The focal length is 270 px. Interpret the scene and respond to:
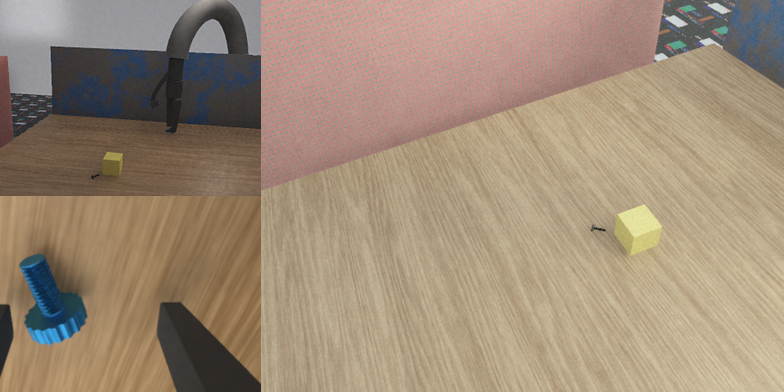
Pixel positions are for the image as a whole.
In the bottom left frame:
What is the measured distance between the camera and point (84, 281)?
11.3 centimetres

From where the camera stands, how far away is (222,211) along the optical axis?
10.5 cm

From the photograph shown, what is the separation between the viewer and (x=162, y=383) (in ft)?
0.50

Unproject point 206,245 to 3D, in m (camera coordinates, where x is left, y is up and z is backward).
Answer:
(-0.030, 0.020, -0.112)

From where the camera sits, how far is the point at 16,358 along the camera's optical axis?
130 millimetres

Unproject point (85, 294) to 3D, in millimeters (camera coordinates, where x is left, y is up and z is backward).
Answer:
(20, 0, -116)

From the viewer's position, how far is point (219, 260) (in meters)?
0.12

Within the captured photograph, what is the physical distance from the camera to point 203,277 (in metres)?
0.12

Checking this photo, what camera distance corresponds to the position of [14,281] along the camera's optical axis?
4.24 inches

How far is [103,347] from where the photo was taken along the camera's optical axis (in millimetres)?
133
